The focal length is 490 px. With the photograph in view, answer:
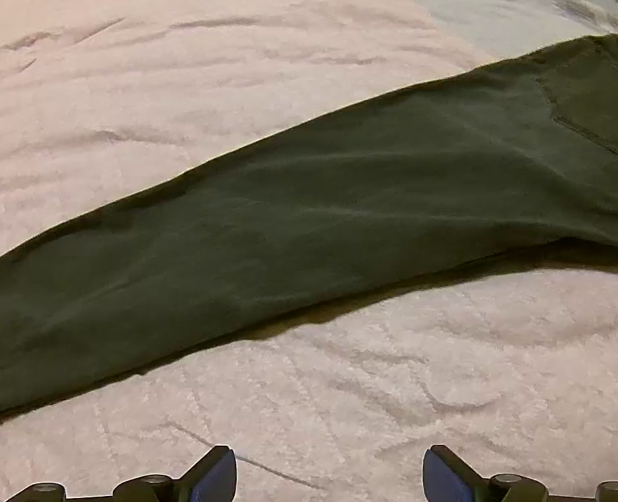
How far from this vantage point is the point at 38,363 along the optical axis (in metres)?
0.322

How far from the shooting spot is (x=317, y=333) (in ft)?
1.072

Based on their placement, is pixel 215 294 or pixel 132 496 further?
pixel 215 294

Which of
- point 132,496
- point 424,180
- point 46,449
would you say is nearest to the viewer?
point 132,496

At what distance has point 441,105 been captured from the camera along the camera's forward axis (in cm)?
45.6

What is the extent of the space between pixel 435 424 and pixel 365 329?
81mm

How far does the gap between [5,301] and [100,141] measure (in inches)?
7.54

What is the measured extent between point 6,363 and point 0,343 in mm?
20

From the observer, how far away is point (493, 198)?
15.09 inches

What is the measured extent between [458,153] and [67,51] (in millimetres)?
494

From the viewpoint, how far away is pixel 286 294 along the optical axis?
34.0 cm

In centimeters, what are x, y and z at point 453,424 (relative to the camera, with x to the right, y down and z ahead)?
(9.3, 10.8, 28.5)

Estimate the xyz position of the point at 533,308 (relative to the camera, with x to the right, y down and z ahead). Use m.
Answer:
(0.166, 0.038, 0.331)

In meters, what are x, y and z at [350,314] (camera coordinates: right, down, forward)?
(0.029, 0.044, 0.334)

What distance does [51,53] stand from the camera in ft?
1.788

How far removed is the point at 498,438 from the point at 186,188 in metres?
0.312

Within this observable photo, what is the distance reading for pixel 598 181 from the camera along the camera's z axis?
1.307 feet

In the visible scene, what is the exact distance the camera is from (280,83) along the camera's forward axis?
49.0 cm

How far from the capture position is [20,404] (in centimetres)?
30.4

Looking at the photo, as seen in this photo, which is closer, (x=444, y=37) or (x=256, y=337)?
(x=256, y=337)

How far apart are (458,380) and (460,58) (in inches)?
14.89

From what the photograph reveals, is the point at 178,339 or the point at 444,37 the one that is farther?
the point at 444,37

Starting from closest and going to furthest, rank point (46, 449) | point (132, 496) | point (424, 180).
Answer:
point (132, 496) → point (46, 449) → point (424, 180)
